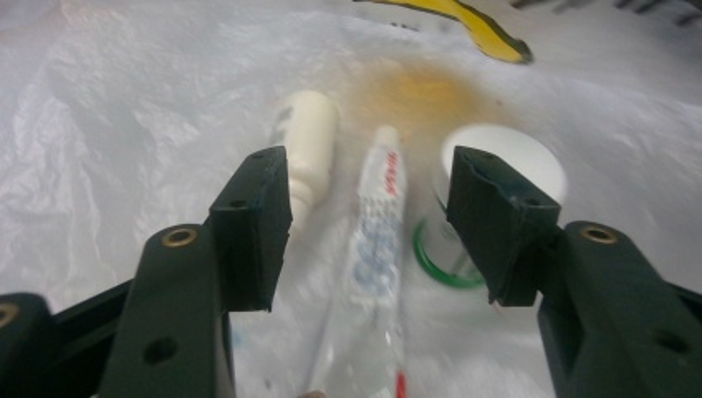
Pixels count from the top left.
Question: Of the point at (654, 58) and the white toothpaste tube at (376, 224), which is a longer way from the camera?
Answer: That would be the point at (654, 58).

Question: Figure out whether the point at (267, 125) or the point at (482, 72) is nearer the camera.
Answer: That's the point at (267, 125).

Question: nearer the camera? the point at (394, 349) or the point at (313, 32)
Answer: The point at (394, 349) sits closer.

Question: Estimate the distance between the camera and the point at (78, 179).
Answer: 15.7 cm, roughly.

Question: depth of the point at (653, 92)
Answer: The point at (653, 92) sits about 24.4 cm away.

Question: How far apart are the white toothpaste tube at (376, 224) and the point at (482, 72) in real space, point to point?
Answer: Close to 16.0 cm.

